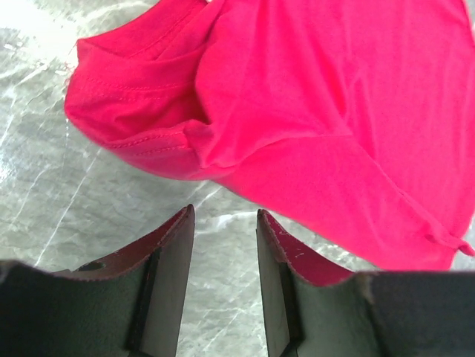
the crimson-pink t-shirt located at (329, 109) distance along gripper axis: 13.7 cm
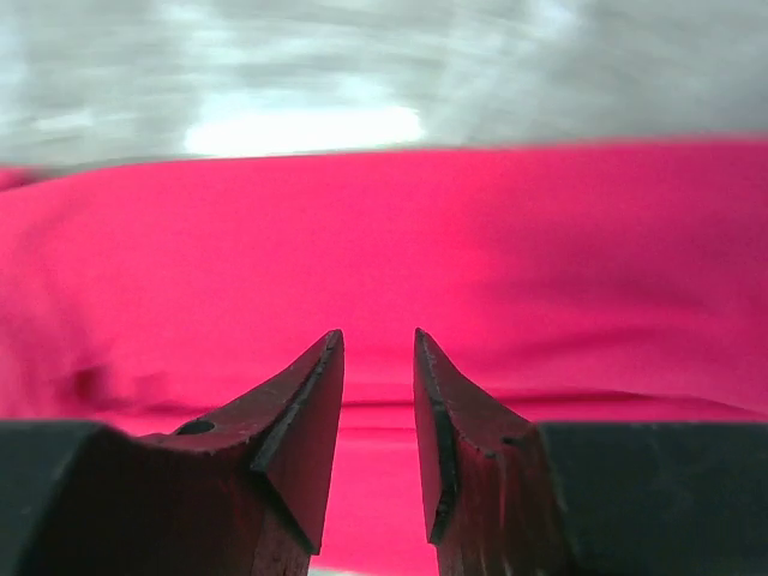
the pink cloth located at (591, 279) distance along gripper axis: 4.4 cm
